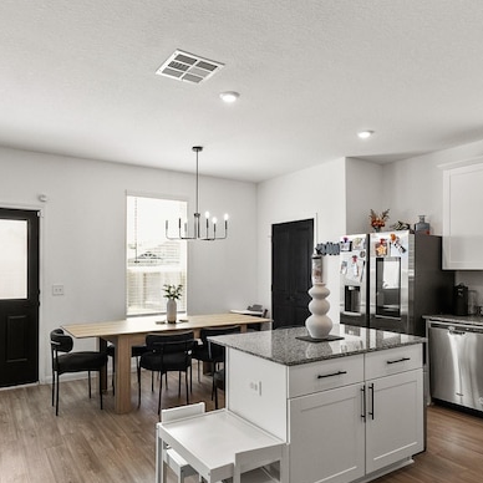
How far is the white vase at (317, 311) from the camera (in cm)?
301.4
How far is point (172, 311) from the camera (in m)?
4.906
